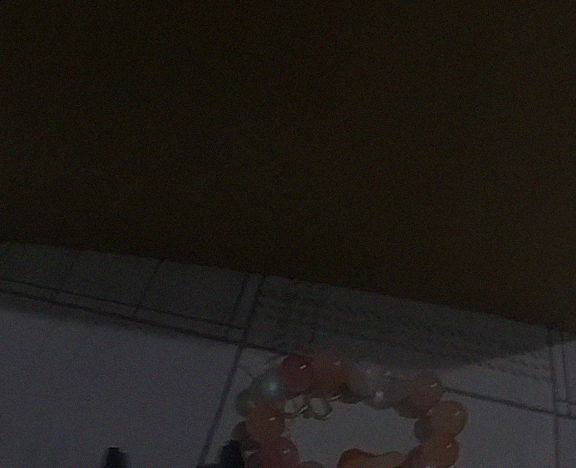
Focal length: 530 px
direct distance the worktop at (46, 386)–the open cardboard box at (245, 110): 9.3 cm
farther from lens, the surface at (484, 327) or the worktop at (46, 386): The surface at (484, 327)
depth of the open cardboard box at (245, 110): 12.8 cm
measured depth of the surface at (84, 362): 14.1 cm
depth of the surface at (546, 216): 13.4 cm
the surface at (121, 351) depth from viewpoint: 14.5 cm
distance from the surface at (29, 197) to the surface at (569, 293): 17.5 cm
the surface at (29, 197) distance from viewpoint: 15.8 cm
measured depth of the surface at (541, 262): 14.5 cm
